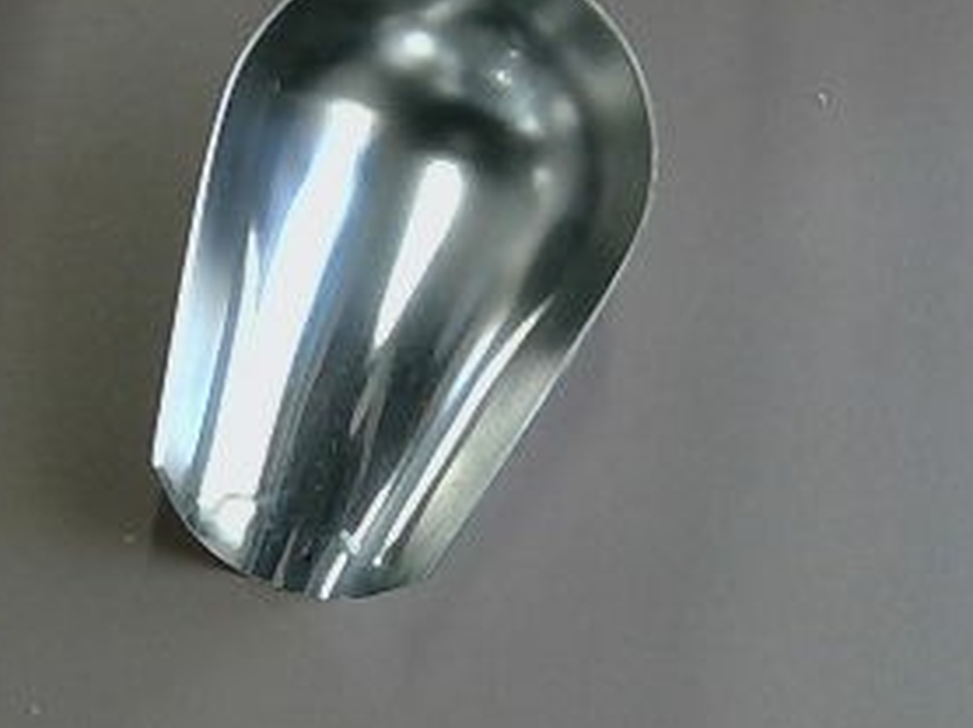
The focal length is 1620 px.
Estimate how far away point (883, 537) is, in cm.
37.9
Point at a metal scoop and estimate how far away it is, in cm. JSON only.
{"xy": [432, 148], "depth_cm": 37.0}
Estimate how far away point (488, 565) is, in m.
0.38
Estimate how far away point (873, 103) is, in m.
0.40
